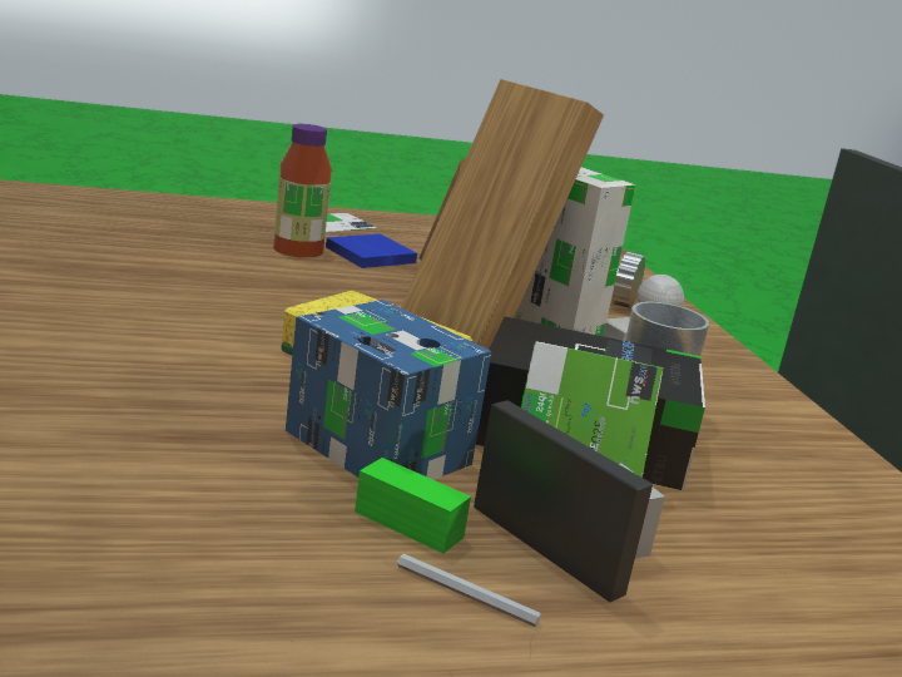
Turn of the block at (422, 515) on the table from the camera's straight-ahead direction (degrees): 62 deg
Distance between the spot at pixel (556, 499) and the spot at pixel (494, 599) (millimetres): 62 millimetres
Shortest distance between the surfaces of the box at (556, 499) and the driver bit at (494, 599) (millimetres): 40 millimetres
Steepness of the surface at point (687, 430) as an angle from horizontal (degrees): 90 deg
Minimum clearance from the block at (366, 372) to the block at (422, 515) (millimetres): 5 millimetres
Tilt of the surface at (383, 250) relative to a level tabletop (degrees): 1 deg
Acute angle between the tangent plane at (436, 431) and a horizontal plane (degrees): 90 deg
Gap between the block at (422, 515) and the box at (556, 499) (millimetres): 24 millimetres
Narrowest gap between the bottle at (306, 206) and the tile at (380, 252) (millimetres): 7 millimetres
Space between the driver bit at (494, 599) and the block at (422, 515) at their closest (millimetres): 19 millimetres
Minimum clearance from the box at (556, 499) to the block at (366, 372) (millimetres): 33 millimetres
